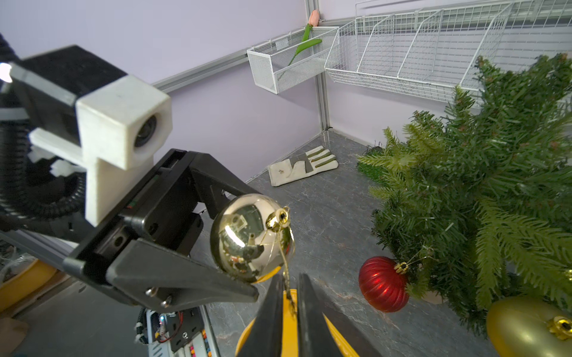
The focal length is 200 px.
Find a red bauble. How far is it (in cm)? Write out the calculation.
Pixel: (382, 284)
Opposite edges: (365, 298), (398, 273)
Size in pixels = sqrt((398 - 365)^2 + (298 - 273)^2) = 41 px
Physical size: about 4.7 cm
Depth = focal length * physical size / size in pixels = 200 * 4.7 / 41 = 22.9 cm
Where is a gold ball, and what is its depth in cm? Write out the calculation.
Pixel: (251, 231)
Opposite edges: (210, 246), (291, 230)
Size in pixels = sqrt((291 - 210)^2 + (246 - 230)^2) = 83 px
Physical size: about 5.4 cm
Depth = focal length * physical size / size in pixels = 200 * 5.4 / 83 = 13.0 cm
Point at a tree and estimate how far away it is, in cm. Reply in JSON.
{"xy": [473, 190], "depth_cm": 23.3}
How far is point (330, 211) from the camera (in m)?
0.598
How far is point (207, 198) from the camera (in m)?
0.176
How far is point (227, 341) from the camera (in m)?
0.423
